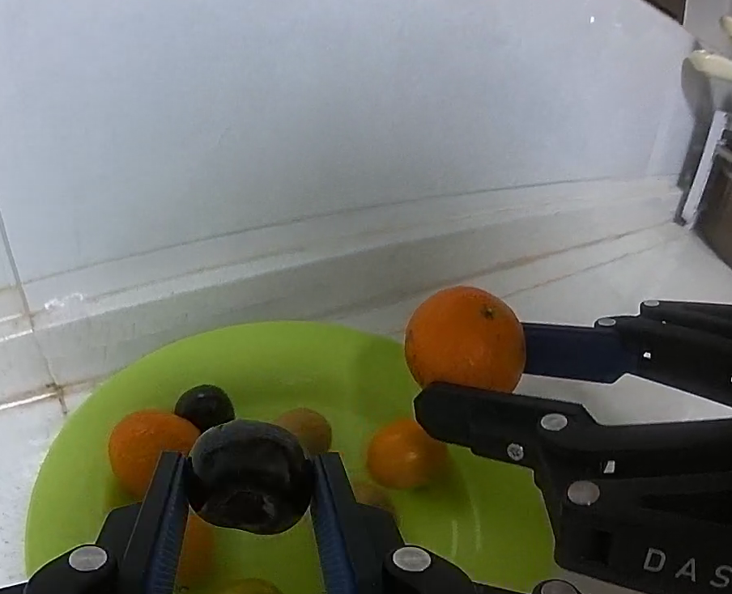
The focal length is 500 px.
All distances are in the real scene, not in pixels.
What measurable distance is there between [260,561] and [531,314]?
25.4 cm

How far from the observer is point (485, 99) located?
0.302 meters

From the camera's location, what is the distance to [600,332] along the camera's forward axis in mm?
151

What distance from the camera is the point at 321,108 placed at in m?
0.243

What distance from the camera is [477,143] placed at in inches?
12.63

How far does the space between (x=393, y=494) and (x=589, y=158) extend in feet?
1.150

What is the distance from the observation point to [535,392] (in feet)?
0.925

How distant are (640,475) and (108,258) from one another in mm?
234

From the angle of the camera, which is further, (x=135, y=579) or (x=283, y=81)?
(x=283, y=81)

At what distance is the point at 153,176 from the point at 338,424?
0.148 meters

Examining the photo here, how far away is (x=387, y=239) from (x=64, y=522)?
237 mm

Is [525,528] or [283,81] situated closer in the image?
[525,528]

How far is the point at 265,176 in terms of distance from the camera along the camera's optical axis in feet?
0.811

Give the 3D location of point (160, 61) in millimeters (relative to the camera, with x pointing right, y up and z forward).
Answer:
(-82, 104, 183)

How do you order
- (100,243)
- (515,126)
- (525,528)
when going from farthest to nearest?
(515,126) > (100,243) > (525,528)

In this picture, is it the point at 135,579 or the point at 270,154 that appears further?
the point at 270,154

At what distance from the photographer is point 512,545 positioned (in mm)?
184

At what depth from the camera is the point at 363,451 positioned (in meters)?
0.223

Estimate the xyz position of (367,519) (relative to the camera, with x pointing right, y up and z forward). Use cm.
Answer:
(0.2, -4.2, 8.8)

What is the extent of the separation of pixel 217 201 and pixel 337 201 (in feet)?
0.240

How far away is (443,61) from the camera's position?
267 millimetres

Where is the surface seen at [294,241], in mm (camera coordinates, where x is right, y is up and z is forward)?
(-40, 31, 278)

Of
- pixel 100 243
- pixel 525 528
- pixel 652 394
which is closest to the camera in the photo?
pixel 525 528
